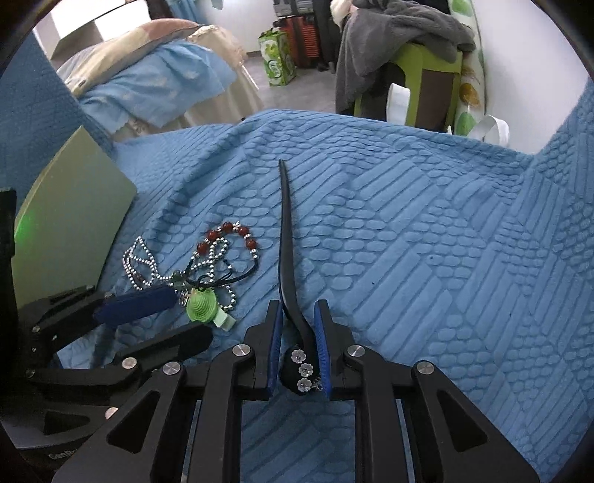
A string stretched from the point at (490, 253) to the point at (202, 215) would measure 232 millimeters.
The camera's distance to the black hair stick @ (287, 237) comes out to 149 millimeters.
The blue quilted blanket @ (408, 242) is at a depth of 142 millimeters.
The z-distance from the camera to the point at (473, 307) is 114 millimeters.
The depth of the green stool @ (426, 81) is 372 millimeters.
